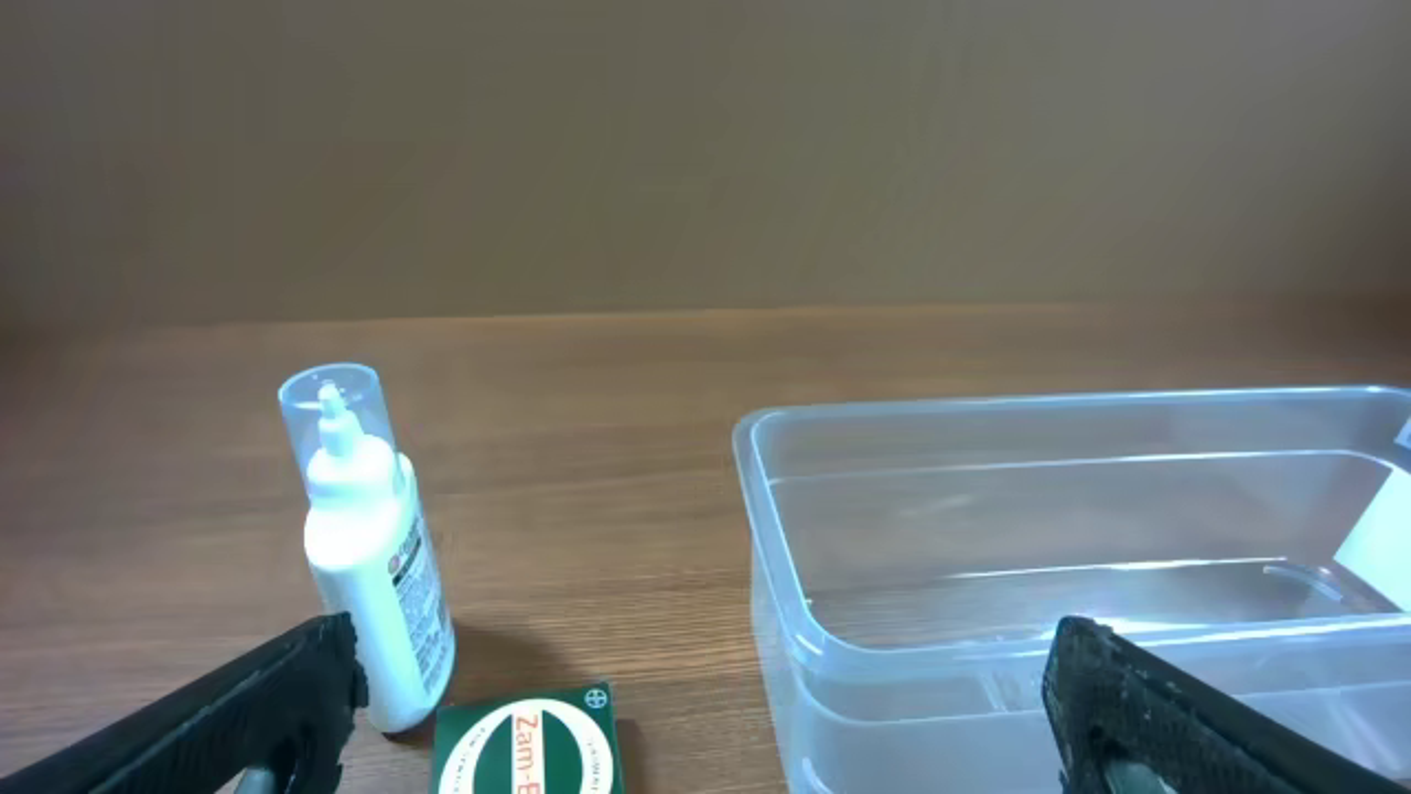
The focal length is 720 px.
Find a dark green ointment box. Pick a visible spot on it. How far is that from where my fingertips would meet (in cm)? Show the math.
Where the fingertips would meet: pixel (701, 652), depth ~ 9.5 cm
Dark green ointment box: pixel (532, 742), depth ~ 24.0 cm
Ahead = object depth - fingertip depth = 24.0 - 9.5 = 14.5 cm
Right of the fingertips ~ -5.8 cm
Down from the fingertips ~ 8.2 cm
Total distance = sqrt(ahead**2 + right**2 + down**2) = sqrt(14.5**2 + (-5.8)**2 + 8.2**2) = 17.6 cm
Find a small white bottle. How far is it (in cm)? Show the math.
Location: (364, 528)
Edge pixels: (310, 561), (427, 531)
Size in pixels = sqrt((427 - 310)**2 + (561 - 531)**2) = 121 px
Actual size ~ 3.9 cm
Distance = focal length * actual size / size in pixels = 720 * 3.9 / 121 = 23.2 cm
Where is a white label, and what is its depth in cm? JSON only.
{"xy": [413, 561], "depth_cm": 24.9}
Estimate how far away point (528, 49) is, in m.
0.499
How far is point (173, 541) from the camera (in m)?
0.358
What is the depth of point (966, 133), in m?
0.573
